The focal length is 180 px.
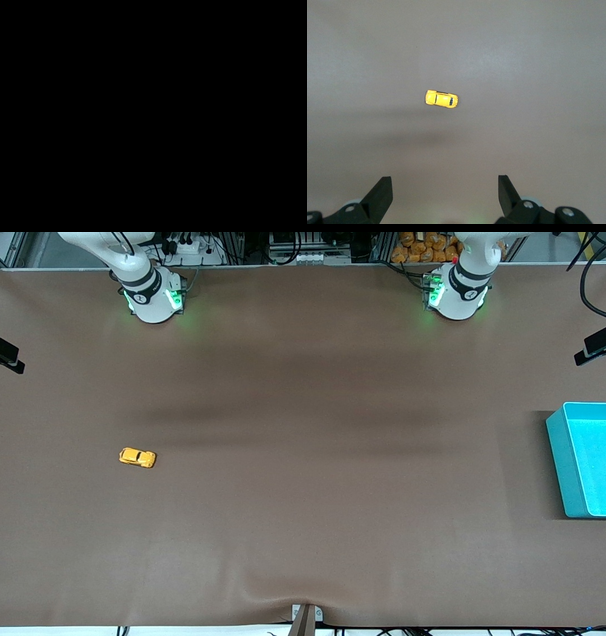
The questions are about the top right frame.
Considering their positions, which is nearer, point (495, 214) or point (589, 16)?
point (589, 16)

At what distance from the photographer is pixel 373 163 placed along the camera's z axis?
2.164ft

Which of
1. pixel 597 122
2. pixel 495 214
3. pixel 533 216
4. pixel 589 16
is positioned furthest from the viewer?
pixel 495 214

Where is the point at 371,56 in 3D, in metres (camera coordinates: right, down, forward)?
(-0.288, -0.187, 0.598)

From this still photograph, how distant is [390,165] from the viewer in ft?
2.162

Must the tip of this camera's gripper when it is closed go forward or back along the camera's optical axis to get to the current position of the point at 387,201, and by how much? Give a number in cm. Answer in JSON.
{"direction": "back", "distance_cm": 2.1}

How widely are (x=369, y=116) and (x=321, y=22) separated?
0.341 meters

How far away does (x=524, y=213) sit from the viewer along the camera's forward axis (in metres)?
0.097

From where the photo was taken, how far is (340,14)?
579 millimetres

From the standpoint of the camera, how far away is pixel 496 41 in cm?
58.3

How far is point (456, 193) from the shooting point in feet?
2.206

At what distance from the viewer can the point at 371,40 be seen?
590 mm

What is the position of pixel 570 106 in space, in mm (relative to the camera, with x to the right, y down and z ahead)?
(385, -22, 611)

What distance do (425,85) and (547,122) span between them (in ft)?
1.436

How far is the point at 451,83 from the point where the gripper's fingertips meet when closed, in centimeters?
47.2

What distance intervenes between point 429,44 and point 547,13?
38.7 centimetres

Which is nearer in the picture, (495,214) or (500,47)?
(500,47)

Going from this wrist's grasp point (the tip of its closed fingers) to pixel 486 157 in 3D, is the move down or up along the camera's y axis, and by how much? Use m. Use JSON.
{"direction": "down", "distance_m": 0.101}

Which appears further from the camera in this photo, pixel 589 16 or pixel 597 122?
pixel 597 122

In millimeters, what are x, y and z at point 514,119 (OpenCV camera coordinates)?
(195, 22, 622)

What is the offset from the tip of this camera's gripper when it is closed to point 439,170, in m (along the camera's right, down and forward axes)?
(-0.057, 0.150, 0.494)

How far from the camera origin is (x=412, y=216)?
0.693 meters

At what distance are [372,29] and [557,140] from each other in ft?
2.410

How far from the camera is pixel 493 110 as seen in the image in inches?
24.37

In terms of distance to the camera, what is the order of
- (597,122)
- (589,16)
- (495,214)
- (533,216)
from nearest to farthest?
(533,216) < (589,16) < (597,122) < (495,214)

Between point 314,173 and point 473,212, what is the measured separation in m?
0.616

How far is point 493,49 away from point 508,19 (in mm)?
101
